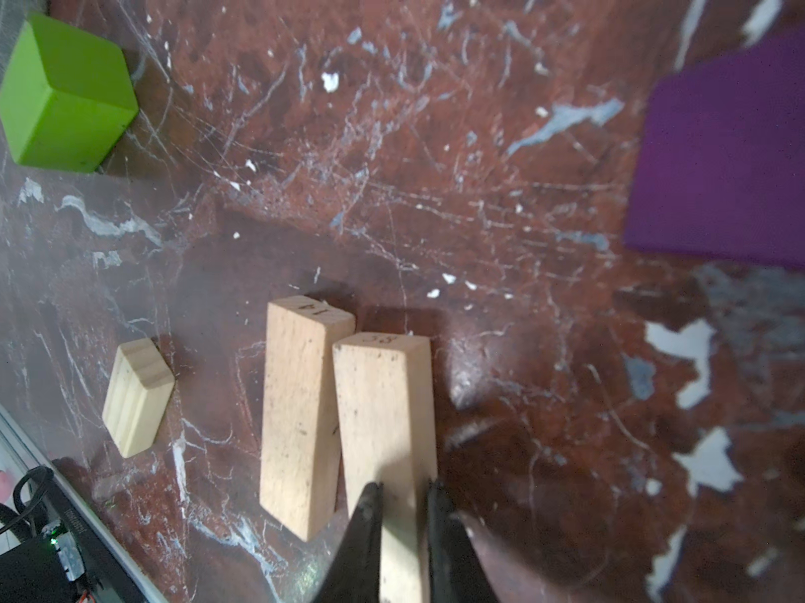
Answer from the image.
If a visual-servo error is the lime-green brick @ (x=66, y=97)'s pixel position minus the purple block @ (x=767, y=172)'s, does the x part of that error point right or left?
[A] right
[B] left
[B] left

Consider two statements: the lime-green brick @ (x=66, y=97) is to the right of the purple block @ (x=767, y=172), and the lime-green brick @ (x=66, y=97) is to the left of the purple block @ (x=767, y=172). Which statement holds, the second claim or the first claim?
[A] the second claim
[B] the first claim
[A] the second claim

